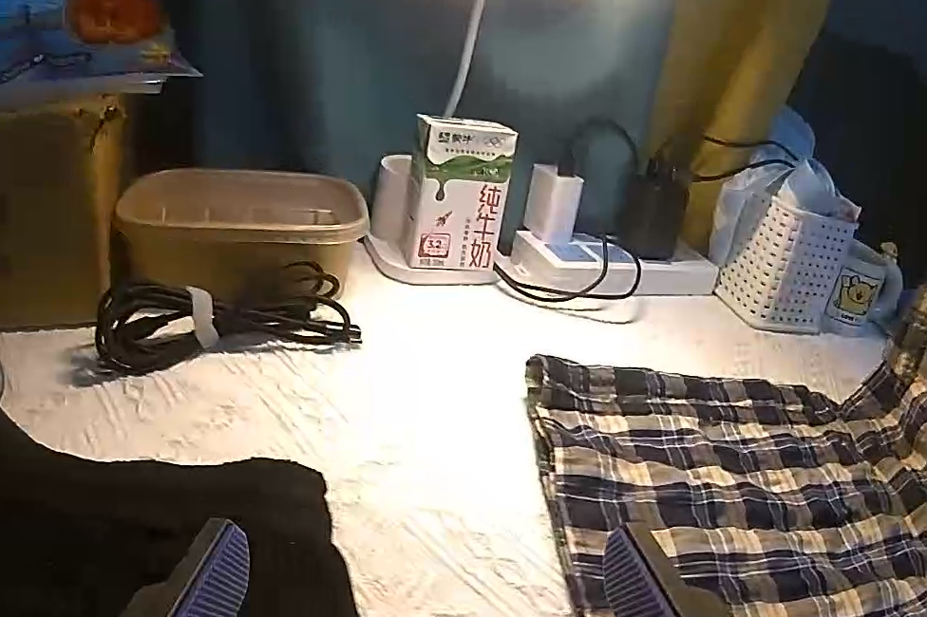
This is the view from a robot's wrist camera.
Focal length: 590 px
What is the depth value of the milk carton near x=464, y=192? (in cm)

39.0

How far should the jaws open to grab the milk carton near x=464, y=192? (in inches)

2.7

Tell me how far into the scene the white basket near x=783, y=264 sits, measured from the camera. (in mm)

414

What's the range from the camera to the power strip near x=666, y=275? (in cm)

46.5

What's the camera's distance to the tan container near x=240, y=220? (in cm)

33.0

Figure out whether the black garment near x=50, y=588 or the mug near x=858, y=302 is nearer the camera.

black garment

